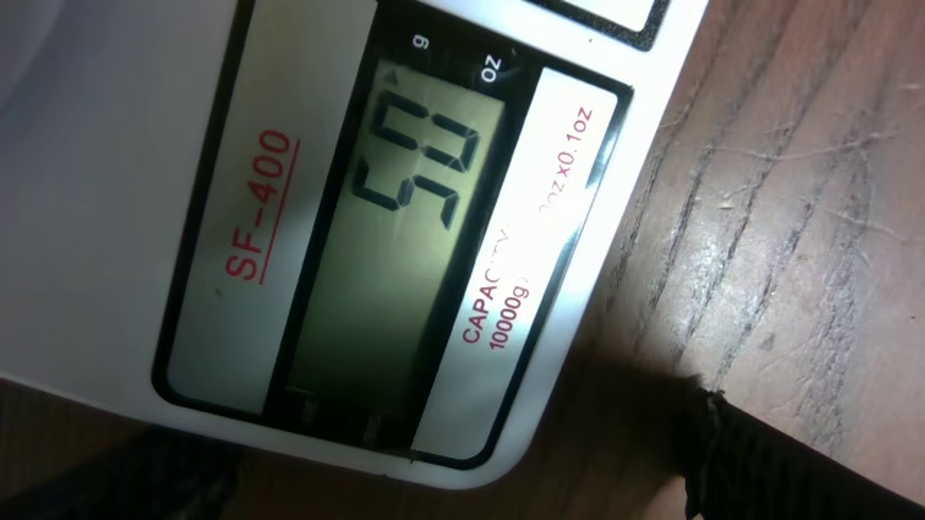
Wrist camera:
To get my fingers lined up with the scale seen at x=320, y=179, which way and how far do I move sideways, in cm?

Estimate: 2.1 centimetres to the left.

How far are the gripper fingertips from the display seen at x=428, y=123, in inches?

About 2.4 inches from the display seen at x=428, y=123.

